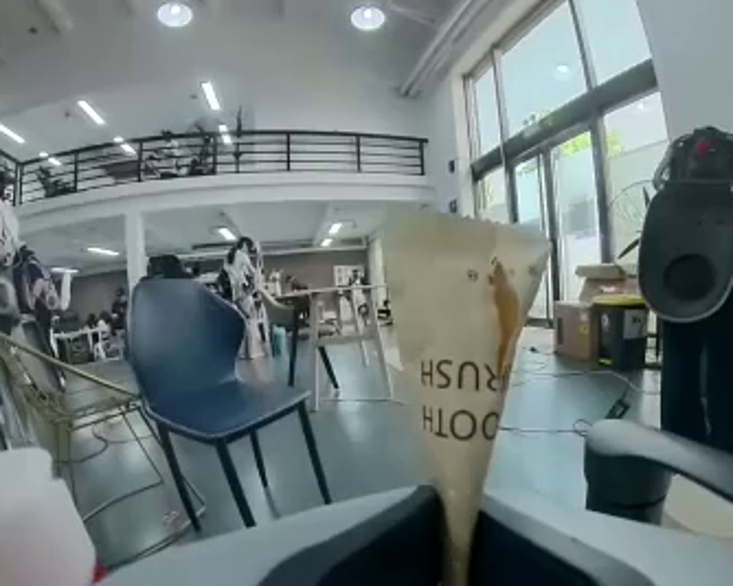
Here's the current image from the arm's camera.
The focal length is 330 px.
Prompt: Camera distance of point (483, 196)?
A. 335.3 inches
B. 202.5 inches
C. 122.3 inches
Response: B

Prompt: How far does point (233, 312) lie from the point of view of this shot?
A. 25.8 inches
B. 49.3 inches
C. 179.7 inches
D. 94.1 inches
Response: B

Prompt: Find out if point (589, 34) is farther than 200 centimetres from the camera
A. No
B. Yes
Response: B

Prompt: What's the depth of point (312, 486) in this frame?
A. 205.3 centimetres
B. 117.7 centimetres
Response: B

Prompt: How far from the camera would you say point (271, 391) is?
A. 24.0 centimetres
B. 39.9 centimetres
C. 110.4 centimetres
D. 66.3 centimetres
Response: C

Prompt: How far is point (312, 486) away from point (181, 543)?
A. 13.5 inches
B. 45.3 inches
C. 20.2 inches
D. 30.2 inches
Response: C

